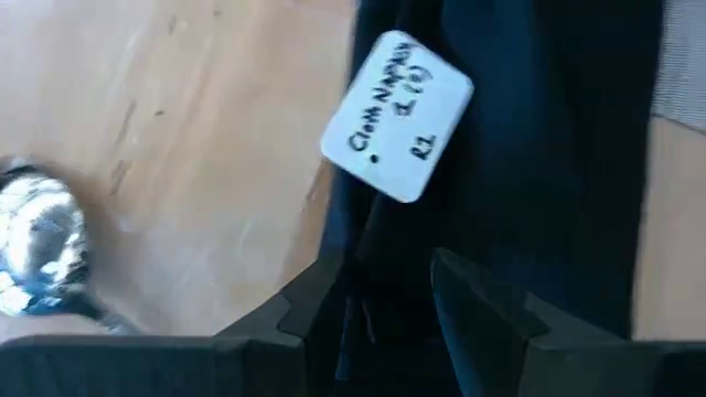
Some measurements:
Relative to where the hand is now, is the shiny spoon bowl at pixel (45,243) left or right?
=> left
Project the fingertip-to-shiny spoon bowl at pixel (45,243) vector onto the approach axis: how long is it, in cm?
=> 1.7 cm
